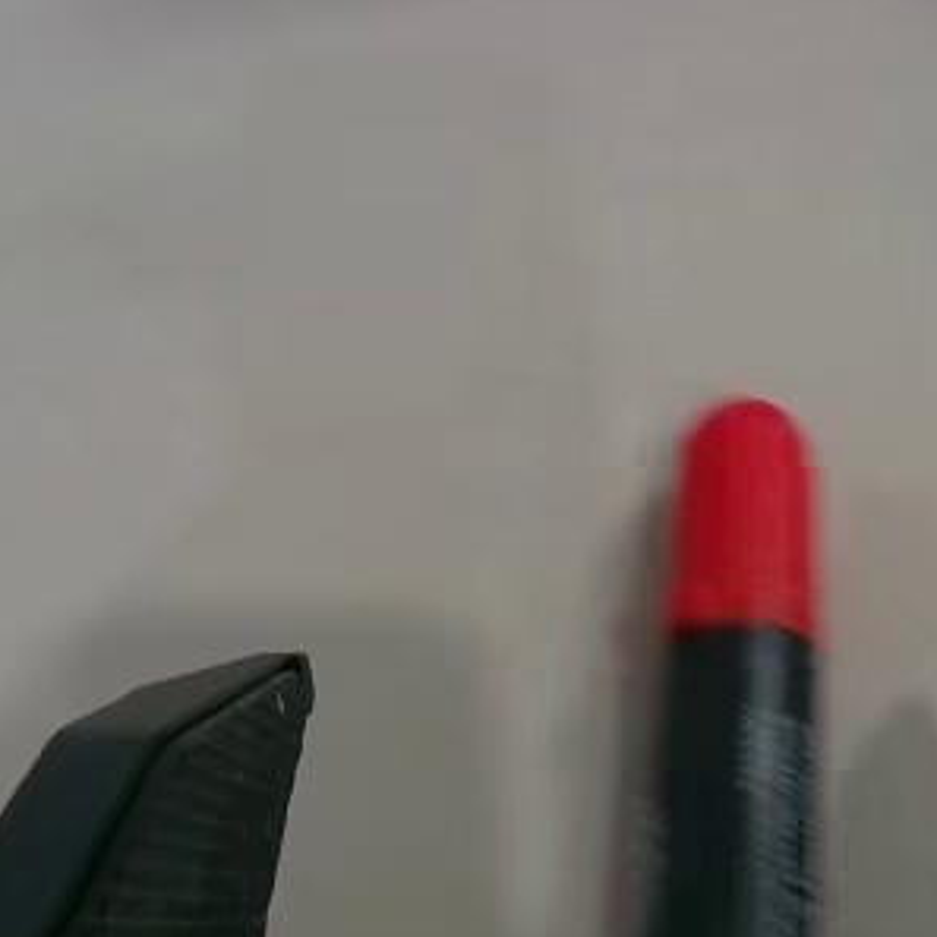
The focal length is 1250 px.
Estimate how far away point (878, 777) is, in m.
0.143
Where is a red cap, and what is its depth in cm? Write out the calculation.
Position in the image: (749, 468)
Edges: (676, 520), (812, 520)
Size in pixels = 812 - 676 = 136 px
Physical size: about 1.6 cm
Depth = focal length * physical size / size in pixels = 1250 * 1.6 / 136 = 14.7 cm
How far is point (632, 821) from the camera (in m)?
0.144
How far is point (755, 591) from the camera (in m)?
0.143
